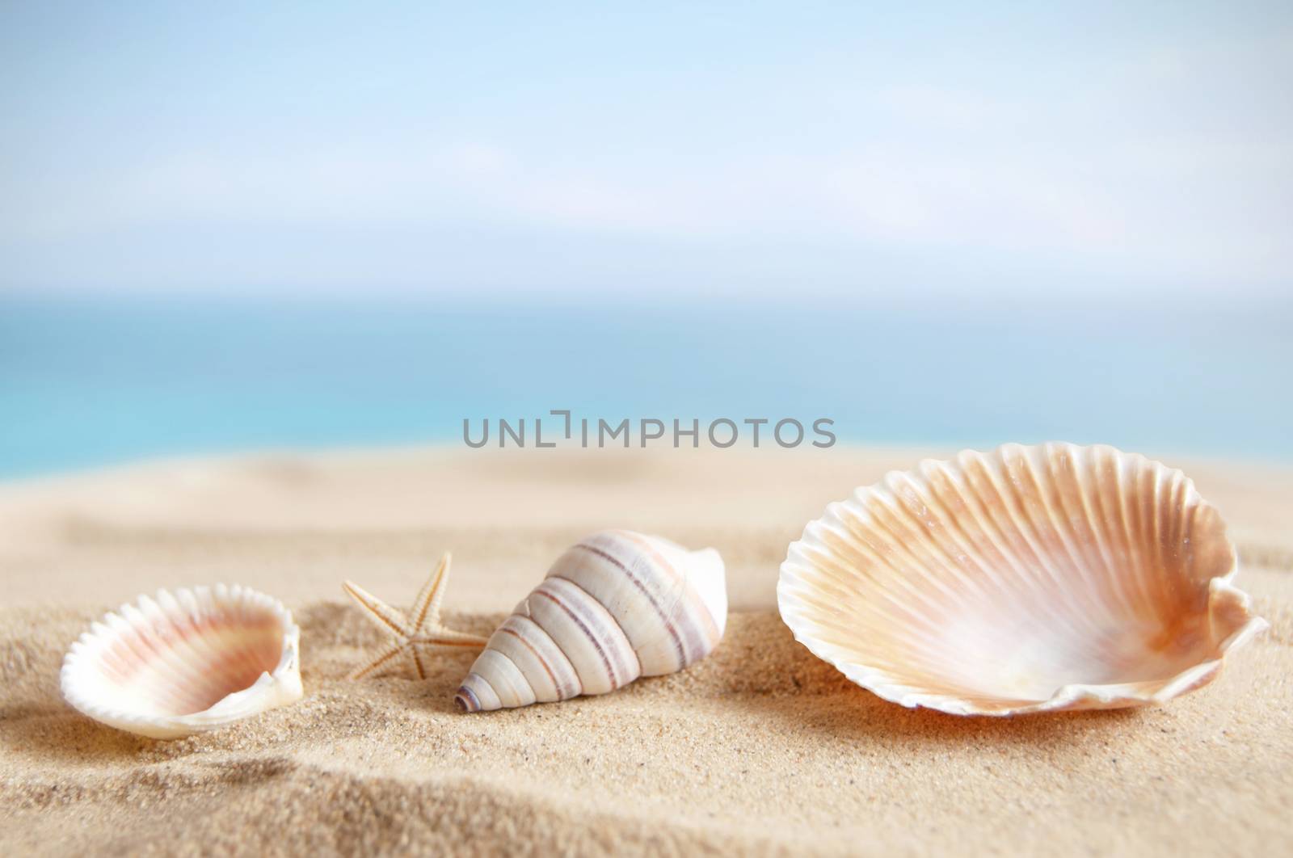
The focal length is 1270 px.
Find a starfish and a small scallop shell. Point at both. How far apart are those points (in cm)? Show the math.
Starfish: at (411, 623), depth ~ 17.8 cm
Small scallop shell: at (1021, 583), depth ~ 17.4 cm
Gap across the image ~ 8.4 cm
Depth gap = 17.8 - 17.4 = 0.4 cm
Total distance = sqrt(gap across the image**2 + depth gap**2) = sqrt(8.4**2 + 0.4**2) = 8.4 cm
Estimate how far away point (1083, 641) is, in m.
0.167
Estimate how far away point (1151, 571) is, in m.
0.169
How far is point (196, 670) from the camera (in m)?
0.174
